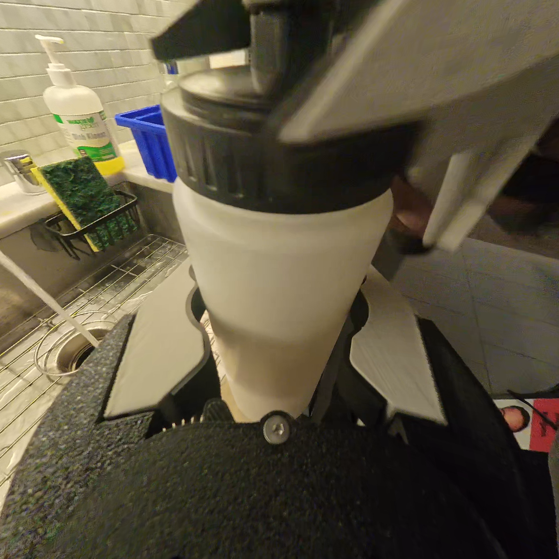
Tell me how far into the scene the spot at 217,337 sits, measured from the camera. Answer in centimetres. roughly 10.7 centimeters
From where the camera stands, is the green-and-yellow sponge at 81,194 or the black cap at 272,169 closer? the black cap
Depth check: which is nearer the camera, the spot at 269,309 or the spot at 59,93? the spot at 269,309
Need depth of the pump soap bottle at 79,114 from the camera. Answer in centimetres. roughly 39.8 centimeters
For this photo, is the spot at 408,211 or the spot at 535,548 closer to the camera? the spot at 535,548
